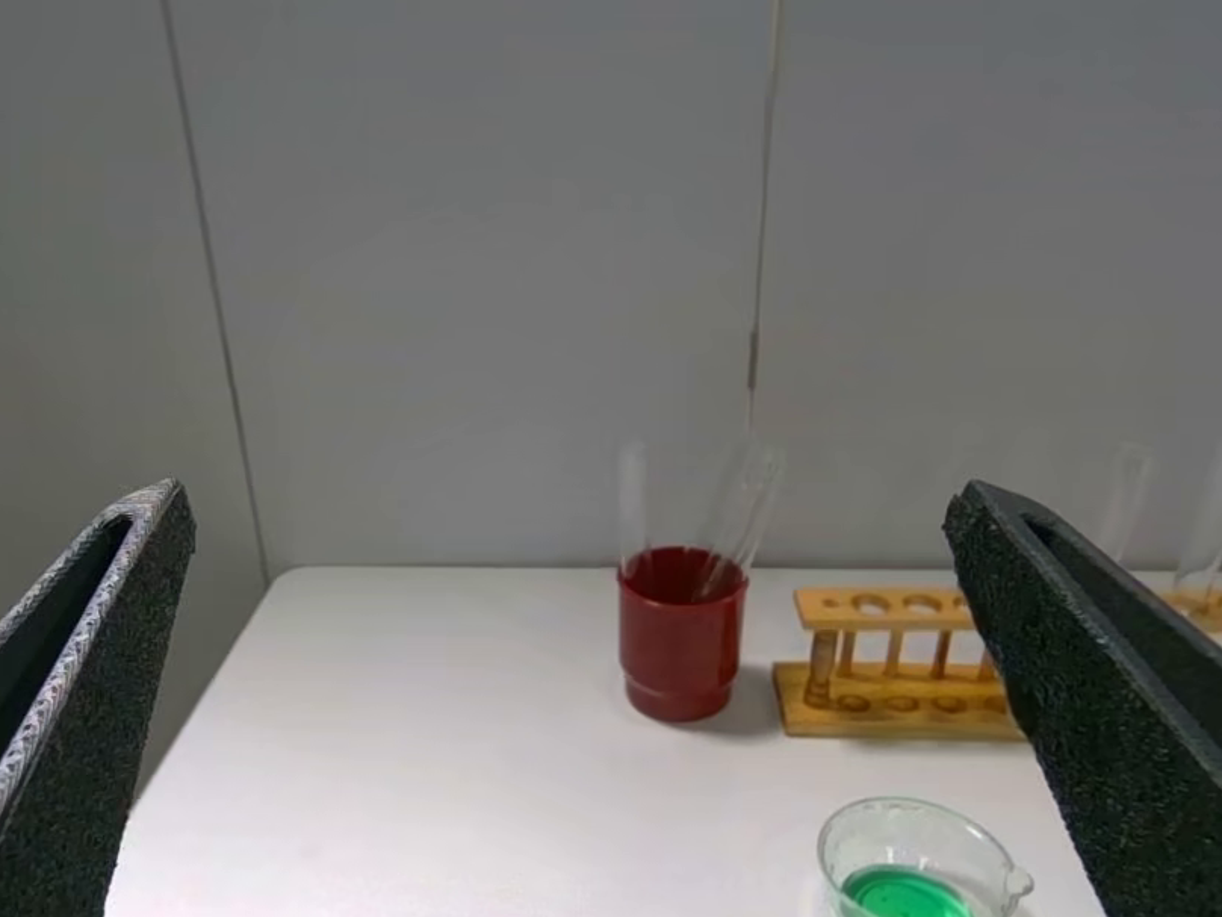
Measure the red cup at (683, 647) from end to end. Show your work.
Real span ≈ 11.2 cm
Endpoints: (683, 547), (683, 721)
Span in pixels = 721 - 547 = 174 px
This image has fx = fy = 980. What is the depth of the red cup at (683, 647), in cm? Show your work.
Depth = focal length × real span / span in pixels = 980 × 11.2 / 174 = 63.1 cm
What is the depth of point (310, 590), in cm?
78.7
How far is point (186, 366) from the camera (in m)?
0.770
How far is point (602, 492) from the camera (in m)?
0.786
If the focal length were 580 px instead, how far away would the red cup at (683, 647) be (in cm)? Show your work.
Depth = focal length × real span / span in pixels = 580 × 11.2 / 174 = 37.3 cm
